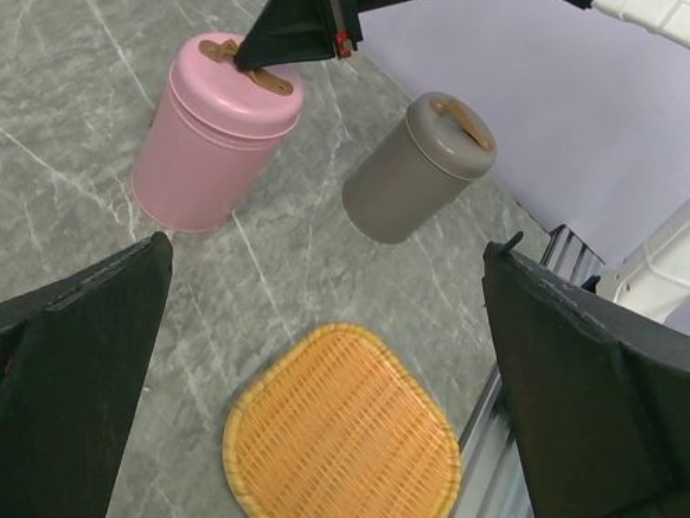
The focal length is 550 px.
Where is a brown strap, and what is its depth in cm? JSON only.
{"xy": [452, 107], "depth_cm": 56.9}
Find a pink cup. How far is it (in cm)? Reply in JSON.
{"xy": [217, 128], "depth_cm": 41.8}
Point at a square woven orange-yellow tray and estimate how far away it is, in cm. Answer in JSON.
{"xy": [335, 435], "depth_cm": 48.1}
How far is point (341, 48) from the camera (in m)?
0.396
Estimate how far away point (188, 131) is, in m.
0.430
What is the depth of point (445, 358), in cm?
60.5
